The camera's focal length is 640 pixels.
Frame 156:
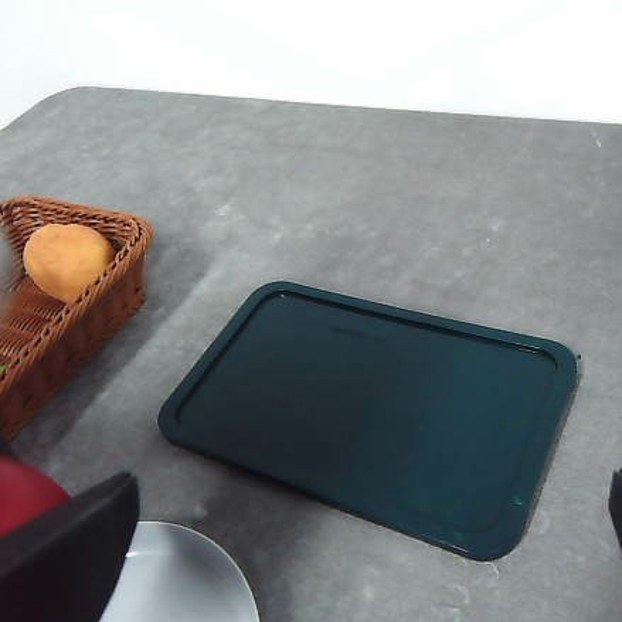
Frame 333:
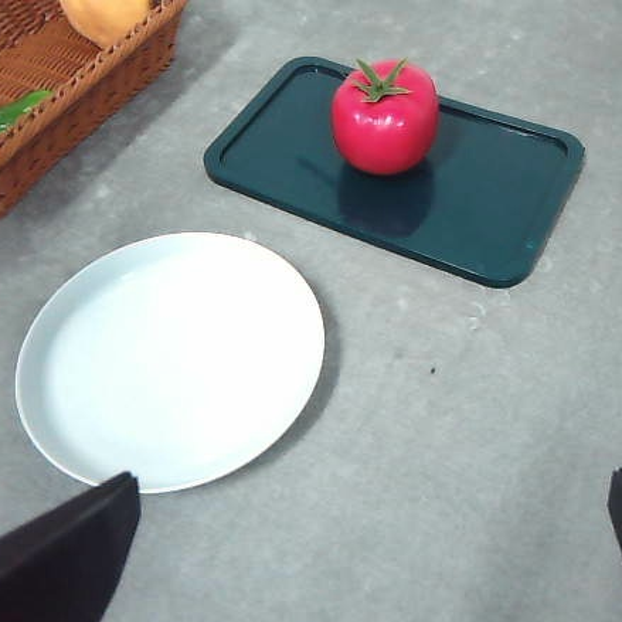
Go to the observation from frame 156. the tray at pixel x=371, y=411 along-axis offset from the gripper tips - 28.2 cm
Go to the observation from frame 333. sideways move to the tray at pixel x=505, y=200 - right 9.7 cm
